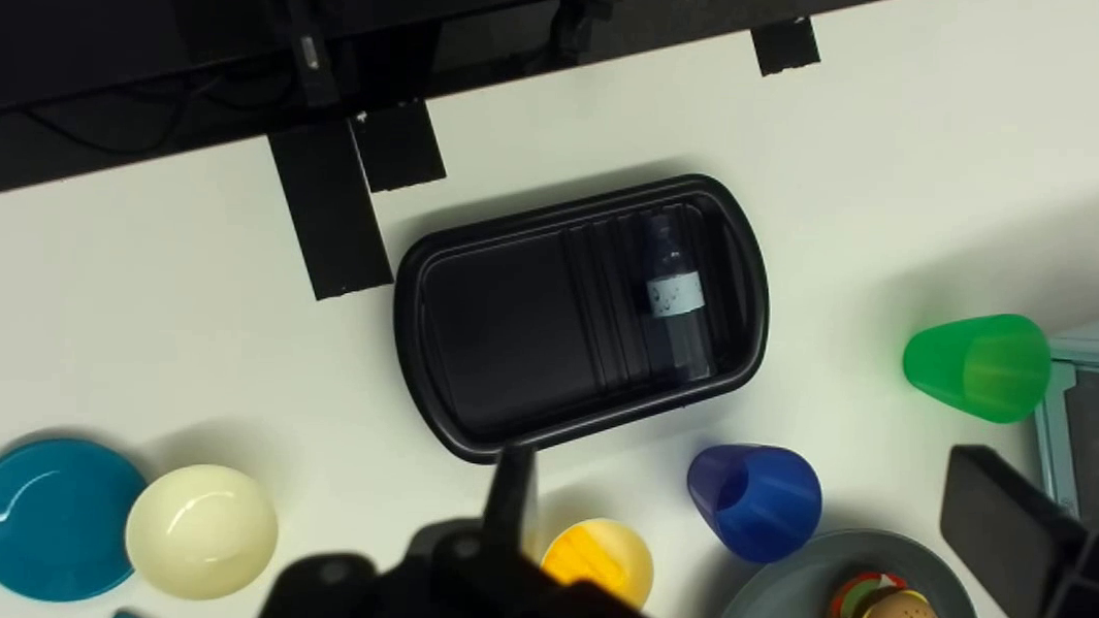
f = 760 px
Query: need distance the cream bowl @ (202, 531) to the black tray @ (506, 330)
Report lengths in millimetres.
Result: ~227 mm.
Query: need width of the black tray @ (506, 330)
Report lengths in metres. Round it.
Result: ~0.15 m.
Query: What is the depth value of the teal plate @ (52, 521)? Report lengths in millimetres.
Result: ~452 mm.
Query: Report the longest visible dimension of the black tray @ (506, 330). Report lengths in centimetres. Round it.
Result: ~26 cm.
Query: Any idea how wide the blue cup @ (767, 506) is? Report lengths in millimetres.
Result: ~77 mm.
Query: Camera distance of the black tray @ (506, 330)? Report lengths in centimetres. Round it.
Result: ~51 cm.
